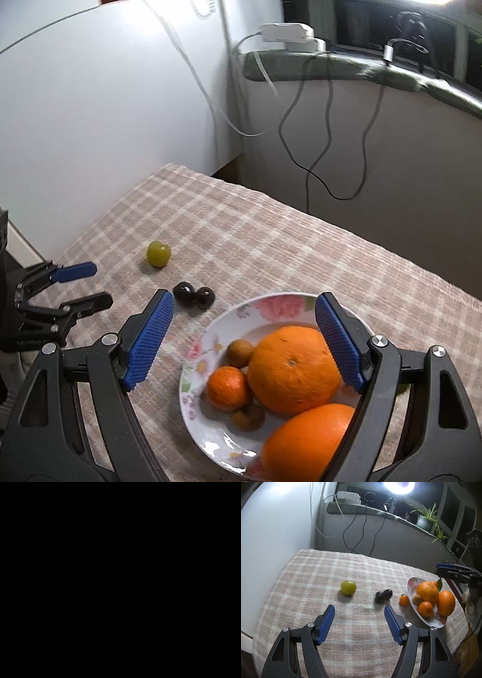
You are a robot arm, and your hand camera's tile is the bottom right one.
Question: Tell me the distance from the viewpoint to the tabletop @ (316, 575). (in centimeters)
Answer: 21.8 centimeters

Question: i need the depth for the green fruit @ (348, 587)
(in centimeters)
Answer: 18.9 centimeters

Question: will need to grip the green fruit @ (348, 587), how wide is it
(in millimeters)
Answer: 33 millimeters

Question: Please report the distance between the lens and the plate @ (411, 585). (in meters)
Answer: 0.235 meters

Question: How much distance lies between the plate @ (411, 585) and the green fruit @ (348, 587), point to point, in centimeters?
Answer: 17.6 centimeters

